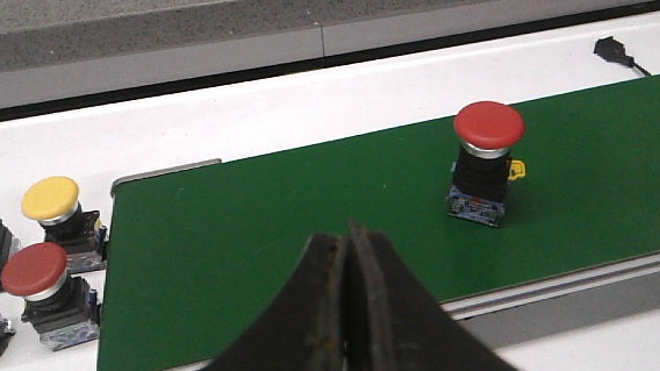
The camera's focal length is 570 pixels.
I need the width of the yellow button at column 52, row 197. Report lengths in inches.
About 1.4 inches.

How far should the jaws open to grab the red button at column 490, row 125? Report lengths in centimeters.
About 3.8 centimeters.

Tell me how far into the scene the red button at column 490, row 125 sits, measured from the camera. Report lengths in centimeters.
About 32.0 centimeters.

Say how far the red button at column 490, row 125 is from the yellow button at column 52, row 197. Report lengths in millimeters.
About 296 millimeters.

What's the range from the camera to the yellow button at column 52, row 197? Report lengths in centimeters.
About 39.4 centimeters.

